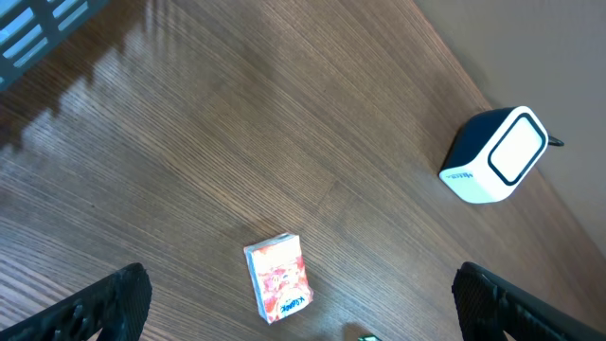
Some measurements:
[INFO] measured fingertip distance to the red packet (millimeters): 205
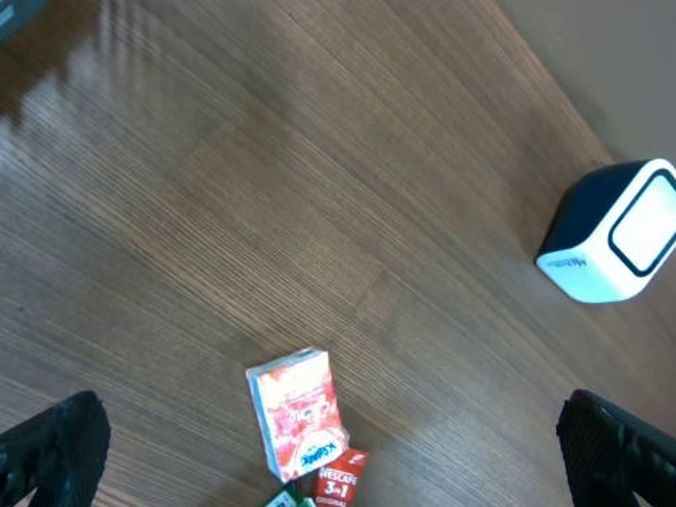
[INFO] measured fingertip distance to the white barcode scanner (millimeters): 399
